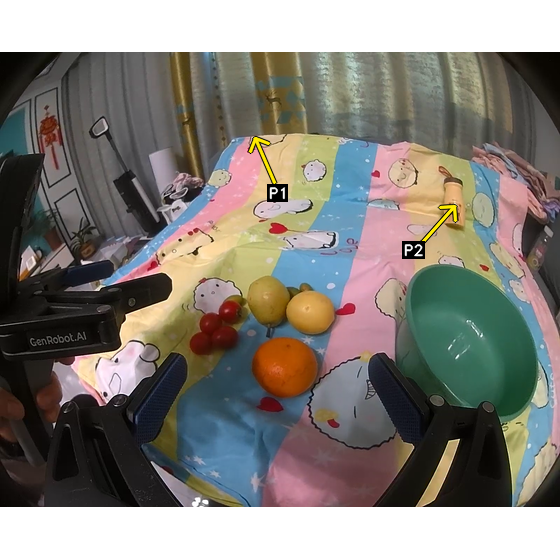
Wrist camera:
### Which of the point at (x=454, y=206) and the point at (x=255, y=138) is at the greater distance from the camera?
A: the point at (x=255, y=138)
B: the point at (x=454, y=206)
A: the point at (x=255, y=138)

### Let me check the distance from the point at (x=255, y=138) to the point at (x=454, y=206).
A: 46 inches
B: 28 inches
B: 28 inches

